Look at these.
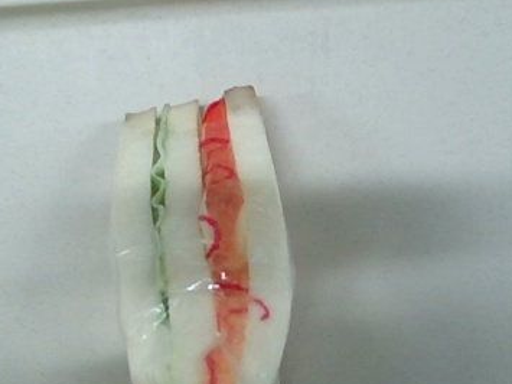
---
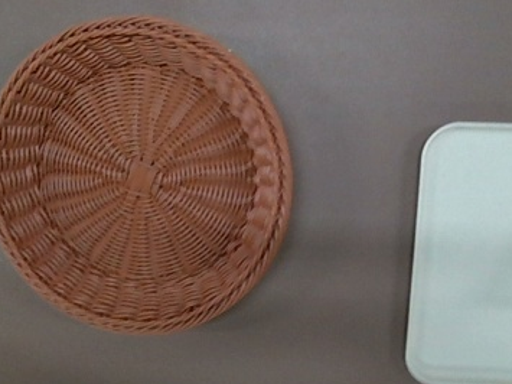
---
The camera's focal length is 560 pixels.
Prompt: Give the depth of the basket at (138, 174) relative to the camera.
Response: approx. 0.550 meters

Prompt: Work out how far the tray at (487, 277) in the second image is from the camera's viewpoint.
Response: approx. 0.552 meters

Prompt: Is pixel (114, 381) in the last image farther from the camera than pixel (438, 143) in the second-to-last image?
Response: yes

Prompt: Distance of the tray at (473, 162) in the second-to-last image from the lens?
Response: approx. 0.221 meters

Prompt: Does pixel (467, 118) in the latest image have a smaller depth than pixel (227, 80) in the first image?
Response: no

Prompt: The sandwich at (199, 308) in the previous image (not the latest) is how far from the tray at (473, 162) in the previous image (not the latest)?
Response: approx. 0.134 meters

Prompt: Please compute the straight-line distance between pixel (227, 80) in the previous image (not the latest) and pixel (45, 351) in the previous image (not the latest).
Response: approx. 0.131 meters

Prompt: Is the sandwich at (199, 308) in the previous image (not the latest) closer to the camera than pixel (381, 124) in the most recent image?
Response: yes

